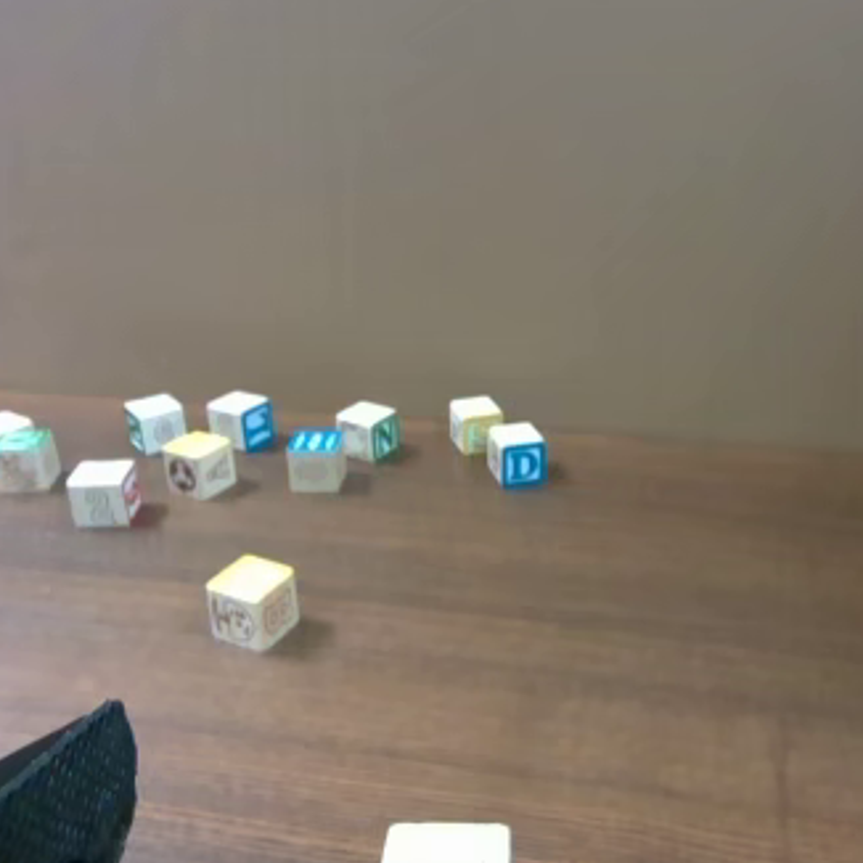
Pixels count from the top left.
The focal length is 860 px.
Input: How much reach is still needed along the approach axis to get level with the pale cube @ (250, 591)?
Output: 26 cm
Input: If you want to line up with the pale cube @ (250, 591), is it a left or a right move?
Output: Left
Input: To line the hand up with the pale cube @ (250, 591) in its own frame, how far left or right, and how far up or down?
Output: Left by 14 cm; down by 15 cm
